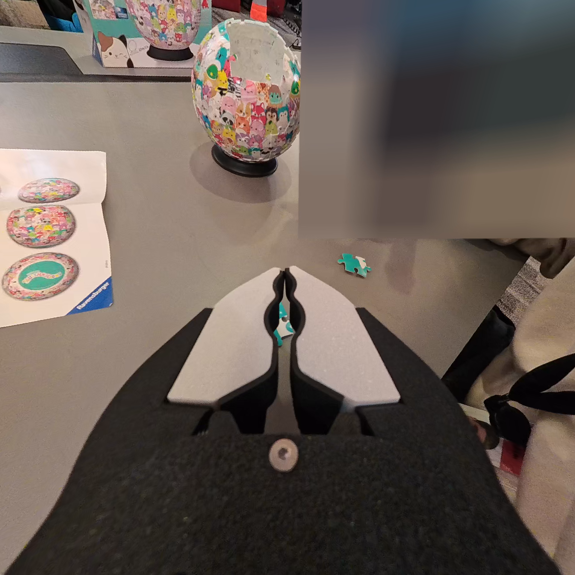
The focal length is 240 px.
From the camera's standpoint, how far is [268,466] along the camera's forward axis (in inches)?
1.87

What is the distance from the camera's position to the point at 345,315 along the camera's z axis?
91 millimetres

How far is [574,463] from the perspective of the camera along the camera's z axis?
0.524 feet

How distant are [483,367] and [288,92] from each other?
347 mm

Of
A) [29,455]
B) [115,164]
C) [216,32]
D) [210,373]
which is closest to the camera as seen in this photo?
[210,373]

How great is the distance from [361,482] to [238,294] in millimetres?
75

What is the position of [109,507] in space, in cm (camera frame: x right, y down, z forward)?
(-3.1, 3.8, 4.2)

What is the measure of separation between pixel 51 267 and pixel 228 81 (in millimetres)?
225

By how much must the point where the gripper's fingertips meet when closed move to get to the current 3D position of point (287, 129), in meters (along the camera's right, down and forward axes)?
(0.001, -0.166, 0.125)

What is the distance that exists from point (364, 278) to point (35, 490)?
287mm

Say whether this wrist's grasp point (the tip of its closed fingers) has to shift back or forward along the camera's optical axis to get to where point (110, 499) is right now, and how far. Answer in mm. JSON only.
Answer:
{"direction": "back", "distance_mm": 100}

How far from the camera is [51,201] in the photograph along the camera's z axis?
8.62 inches

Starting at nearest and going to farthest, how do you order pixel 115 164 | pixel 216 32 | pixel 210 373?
1. pixel 210 373
2. pixel 216 32
3. pixel 115 164

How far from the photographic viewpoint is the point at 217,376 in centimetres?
6.9

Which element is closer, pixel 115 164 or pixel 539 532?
pixel 539 532

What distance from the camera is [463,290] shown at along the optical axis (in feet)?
0.984

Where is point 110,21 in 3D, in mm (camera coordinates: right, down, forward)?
(-256, -384, 348)

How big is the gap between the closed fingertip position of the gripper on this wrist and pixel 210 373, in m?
0.084

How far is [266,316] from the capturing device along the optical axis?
91 mm

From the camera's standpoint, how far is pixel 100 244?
0.702 feet

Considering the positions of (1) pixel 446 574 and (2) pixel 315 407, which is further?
(2) pixel 315 407

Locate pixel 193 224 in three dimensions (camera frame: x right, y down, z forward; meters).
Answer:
(-0.098, -0.066, 0.253)

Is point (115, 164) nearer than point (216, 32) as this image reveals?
No

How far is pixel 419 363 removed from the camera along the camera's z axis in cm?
7.3

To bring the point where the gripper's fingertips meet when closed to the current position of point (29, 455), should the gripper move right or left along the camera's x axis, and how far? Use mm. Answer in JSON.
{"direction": "left", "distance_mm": 143}

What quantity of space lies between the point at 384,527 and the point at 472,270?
0.374 meters
